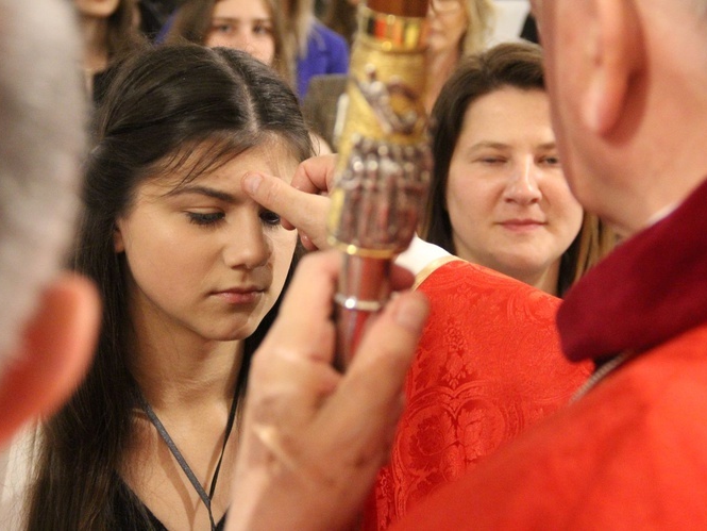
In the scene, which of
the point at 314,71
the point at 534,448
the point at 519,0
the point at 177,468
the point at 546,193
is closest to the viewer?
the point at 534,448

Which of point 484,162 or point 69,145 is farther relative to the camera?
point 484,162

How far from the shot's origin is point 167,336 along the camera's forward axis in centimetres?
189

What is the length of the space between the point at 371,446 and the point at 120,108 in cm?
124

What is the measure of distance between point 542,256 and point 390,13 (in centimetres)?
163

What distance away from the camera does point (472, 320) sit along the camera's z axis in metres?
1.54

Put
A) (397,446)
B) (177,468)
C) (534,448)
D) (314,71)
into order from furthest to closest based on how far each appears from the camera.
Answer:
(314,71) > (177,468) > (397,446) > (534,448)

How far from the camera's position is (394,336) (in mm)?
775

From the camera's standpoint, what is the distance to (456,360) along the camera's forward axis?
1510 millimetres

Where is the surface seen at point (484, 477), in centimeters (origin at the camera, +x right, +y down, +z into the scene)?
(10, 16, 76)

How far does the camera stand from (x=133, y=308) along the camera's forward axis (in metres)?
1.92

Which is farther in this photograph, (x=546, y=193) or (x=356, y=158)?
(x=546, y=193)

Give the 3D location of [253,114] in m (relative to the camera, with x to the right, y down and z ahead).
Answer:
(-0.19, -0.28, 1.86)

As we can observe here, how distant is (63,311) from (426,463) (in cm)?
98

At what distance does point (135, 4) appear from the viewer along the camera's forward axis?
3.22 meters

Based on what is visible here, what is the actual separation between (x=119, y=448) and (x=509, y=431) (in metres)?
0.77

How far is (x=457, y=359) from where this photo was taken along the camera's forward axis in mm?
1509

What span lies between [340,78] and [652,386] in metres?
2.68

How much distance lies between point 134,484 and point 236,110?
71 centimetres

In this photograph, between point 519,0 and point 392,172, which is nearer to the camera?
point 392,172

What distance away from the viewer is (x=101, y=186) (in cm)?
188

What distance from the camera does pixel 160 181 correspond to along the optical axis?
1785mm

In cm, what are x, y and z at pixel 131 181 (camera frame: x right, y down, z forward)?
(-41, -15, 183)
